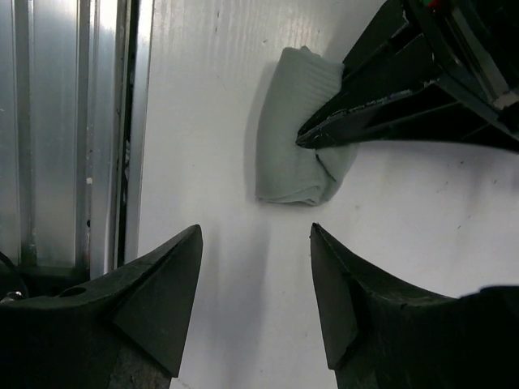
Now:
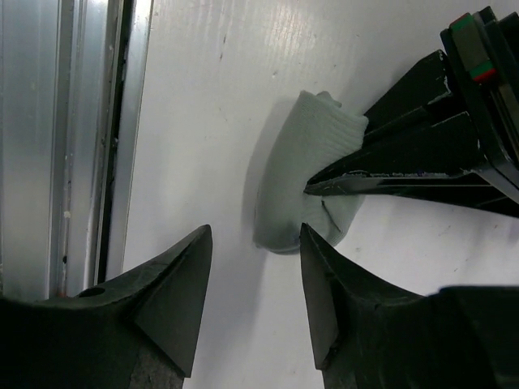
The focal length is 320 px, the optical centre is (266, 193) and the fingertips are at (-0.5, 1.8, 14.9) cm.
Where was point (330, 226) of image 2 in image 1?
[326, 178]
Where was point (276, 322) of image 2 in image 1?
[284, 279]
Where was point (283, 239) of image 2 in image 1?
[282, 191]
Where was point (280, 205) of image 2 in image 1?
[276, 158]
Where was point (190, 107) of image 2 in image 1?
[192, 77]
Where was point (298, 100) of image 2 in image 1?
[281, 55]
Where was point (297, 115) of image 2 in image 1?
[281, 69]
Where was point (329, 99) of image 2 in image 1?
[308, 51]
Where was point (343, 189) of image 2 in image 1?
[332, 137]
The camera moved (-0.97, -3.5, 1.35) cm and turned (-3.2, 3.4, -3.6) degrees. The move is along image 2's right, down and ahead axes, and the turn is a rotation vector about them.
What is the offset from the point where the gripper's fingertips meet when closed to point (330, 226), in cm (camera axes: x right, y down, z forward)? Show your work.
In image 1: (326, 178)
Lens distortion: small
Without the rotation = (326, 178) rotated by (3.2, -3.4, 3.6) degrees = (308, 163)
Disparity in y = 163 − 226 = -63 px
Pixels from centre = 163 − 193 = -30 px
Depth = (focal length × move down − pixels from centre × move ahead) ÷ disparity = (320 × (-3.5) − (-30) × 1.35) ÷ (-63) = (-1120 − (-40.5)) ÷ (-63) = -1079.5 ÷ (-63) = 17.1 cm
Right of the camera = (x − centre x) × depth ÷ focal length = (330 − 266) × 17.1 ÷ 320 = 3.4 cm
Down from the camera = (y − centre y) × depth ÷ focal length = (226 − 193) × 17.1 ÷ 320 = 1.8 cm
Offset = (right, down, depth) − fingertips = (3.4, 1.8, 17.1) − (-0.5, 1.8, 14.9) = (3.9, 0.0, 2.2) cm
Between the fingers? maybe
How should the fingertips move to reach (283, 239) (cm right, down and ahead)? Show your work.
In image 1: (282, 191)
Lens distortion: small
Without the rotation = (282, 191) rotated by (3.2, -3.4, 3.6) degrees = (264, 174)
Disparity in y = 174 − 239 = -65 px
Pixels from centre = 174 − 193 = -19 px
Depth = (focal length × move down − pixels from centre × move ahead) ÷ disparity = (320 × (-3.5) − (-19) × 1.35) ÷ (-65) = (-1120 − (-25.65)) ÷ (-65) = -1094.35 ÷ (-65) = 16.8 cm
Right of the camera = (x − centre x) × depth ÷ focal length = (283 − 266) × 16.8 ÷ 320 = 0.9 cm
Down from the camera = (y − centre y) × depth ÷ focal length = (239 − 193) × 16.8 ÷ 320 = 2.4 cm
Offset = (right, down, depth) − fingertips = (0.9, 2.4, 16.8) − (-0.5, 1.8, 14.9) = (1.4, 0.6, 1.9) cm
Between the fingers? no
